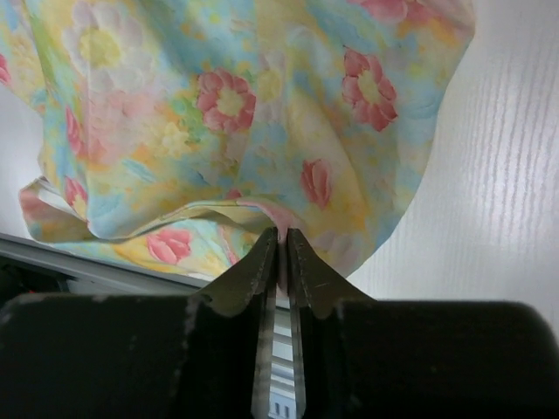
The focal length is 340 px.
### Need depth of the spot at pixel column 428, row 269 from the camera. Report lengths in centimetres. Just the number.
25.4

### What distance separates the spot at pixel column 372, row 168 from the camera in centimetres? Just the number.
22.0

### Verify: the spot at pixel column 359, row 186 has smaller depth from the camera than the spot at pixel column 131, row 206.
Yes.

